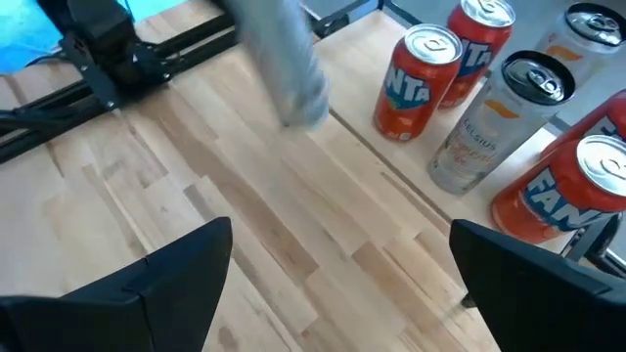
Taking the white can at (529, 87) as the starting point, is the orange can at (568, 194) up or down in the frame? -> down
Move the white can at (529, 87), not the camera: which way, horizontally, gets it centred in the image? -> left
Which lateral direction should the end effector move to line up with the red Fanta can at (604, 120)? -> right
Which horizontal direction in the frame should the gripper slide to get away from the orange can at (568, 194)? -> left
